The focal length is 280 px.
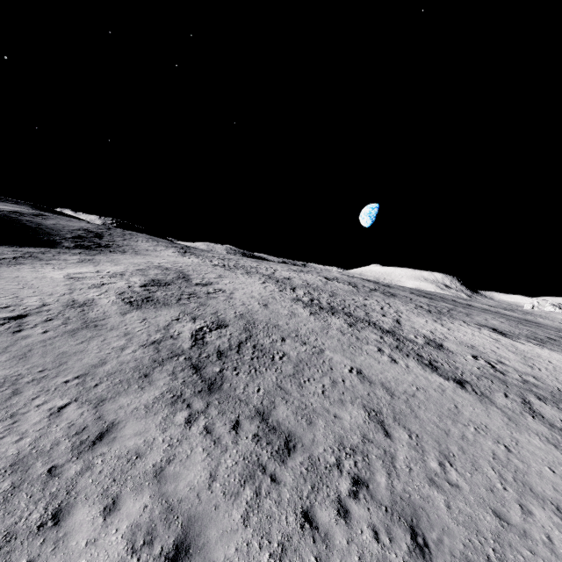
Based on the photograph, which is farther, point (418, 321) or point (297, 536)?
point (418, 321)

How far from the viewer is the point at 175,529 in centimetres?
645

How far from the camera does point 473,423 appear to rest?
12.6m

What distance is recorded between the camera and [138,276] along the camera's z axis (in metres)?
30.7

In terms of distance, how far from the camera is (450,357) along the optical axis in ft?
67.2

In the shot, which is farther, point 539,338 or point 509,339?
point 539,338

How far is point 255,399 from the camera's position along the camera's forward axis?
1171cm

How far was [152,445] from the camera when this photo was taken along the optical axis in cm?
854

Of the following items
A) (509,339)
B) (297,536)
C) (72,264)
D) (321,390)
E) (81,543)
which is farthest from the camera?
(72,264)

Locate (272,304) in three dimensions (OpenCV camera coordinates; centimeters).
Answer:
(-81, 227, 2744)

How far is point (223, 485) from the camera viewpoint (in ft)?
25.3

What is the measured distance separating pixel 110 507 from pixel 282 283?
36.3 meters

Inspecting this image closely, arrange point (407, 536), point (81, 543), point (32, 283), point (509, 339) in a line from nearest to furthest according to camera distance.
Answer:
point (81, 543)
point (407, 536)
point (32, 283)
point (509, 339)

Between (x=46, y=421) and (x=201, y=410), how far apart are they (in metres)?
4.66

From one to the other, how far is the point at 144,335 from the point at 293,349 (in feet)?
28.4

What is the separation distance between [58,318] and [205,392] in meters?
10.5

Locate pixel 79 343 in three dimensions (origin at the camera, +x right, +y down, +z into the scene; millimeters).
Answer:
(-9620, 2997, 13414)

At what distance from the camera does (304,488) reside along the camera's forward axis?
26.4 ft

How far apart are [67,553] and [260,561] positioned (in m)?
3.95

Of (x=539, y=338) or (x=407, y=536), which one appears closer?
(x=407, y=536)

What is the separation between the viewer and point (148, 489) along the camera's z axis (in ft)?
23.7

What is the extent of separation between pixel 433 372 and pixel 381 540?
12434 mm

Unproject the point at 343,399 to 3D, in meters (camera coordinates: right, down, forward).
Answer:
(2.85, 5.40, 12.76)
